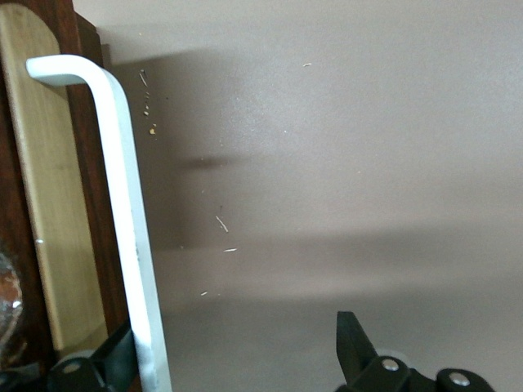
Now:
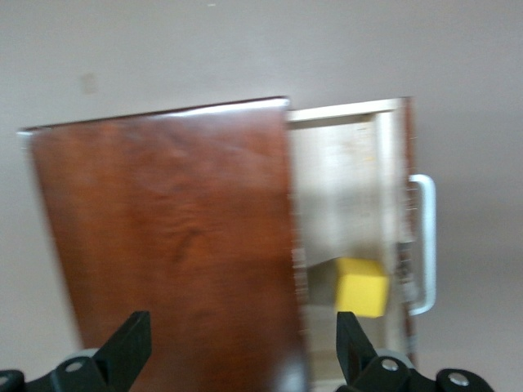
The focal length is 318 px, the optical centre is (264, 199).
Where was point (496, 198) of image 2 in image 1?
[460, 178]
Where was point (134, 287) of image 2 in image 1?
out of view
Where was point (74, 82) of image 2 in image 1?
out of view
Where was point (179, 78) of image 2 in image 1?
out of view
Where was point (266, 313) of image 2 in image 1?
out of view
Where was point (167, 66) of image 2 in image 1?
out of view
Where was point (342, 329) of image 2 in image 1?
on the gripper
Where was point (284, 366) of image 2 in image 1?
out of view
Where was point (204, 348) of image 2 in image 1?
out of view
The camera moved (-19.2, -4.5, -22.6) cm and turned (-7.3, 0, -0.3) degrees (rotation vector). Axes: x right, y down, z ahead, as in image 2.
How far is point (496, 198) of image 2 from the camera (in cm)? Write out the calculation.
In image 1: (460, 178)
Lens distortion: small
With the camera's turn undone = (460, 178) rotated by (7.3, 0, 0.3) degrees = (463, 138)
Shift in y = 138 - 198 = -60 px
Pixels from centre = 138 - 199 = -61 px
Depth = (focal length * move down - pixels from centre * move ahead) / shift = (318 * (-4.5) - (-61) * (-22.6)) / (-60) = (-1431 - 1378.6) / (-60) = -2809.6 / (-60) = 46.8 cm
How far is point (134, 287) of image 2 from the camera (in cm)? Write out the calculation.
In image 1: out of view, so can't triangulate
Depth by eye ~ 32.9 cm
